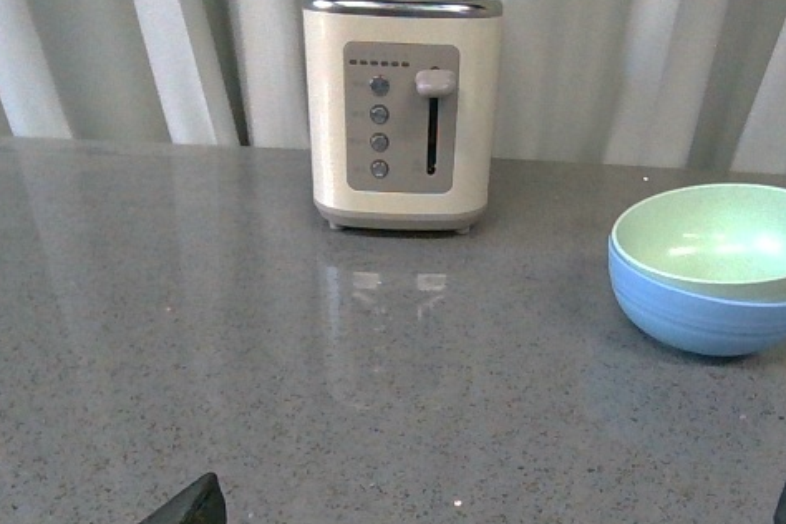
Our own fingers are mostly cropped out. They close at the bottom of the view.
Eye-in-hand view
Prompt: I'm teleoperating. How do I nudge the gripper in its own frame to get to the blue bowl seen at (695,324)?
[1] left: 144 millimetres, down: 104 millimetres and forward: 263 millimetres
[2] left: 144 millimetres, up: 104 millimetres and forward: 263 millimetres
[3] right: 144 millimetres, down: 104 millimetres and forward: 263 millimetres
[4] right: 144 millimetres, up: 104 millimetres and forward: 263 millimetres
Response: 3

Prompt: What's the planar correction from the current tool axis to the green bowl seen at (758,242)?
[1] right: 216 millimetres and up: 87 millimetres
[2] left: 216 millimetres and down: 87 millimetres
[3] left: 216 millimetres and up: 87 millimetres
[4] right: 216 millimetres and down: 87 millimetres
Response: 4

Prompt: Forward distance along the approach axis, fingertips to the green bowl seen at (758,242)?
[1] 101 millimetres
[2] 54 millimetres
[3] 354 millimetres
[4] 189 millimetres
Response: 3

